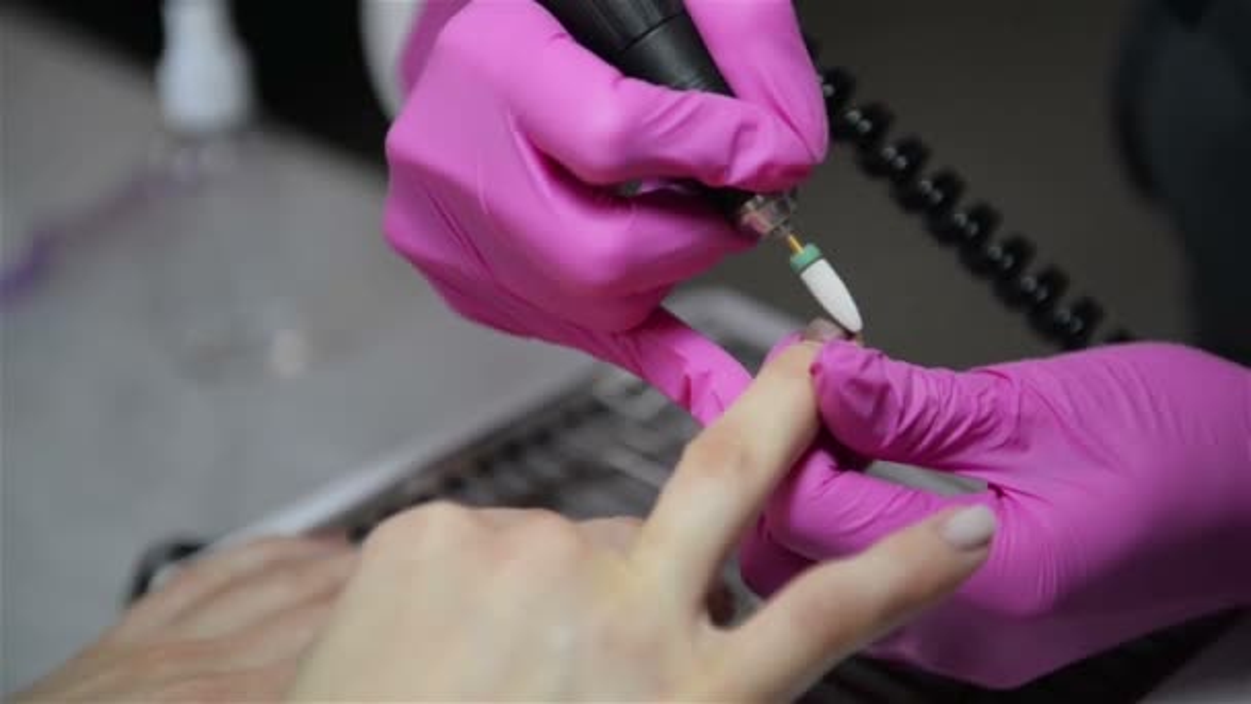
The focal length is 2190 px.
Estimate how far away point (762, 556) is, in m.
0.602
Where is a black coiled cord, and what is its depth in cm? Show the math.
Pixel: (961, 221)
Edge pixels: (821, 77), (1126, 340)
Span in pixels = √((1126 - 821)² + (340 - 77)²) = 403 px
True span ≈ 13.0 cm
Depth = focal length × true span / span in pixels = 2190 × 13.0 / 403 = 70.6 cm
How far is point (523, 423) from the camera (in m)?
0.886
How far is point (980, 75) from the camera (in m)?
0.791
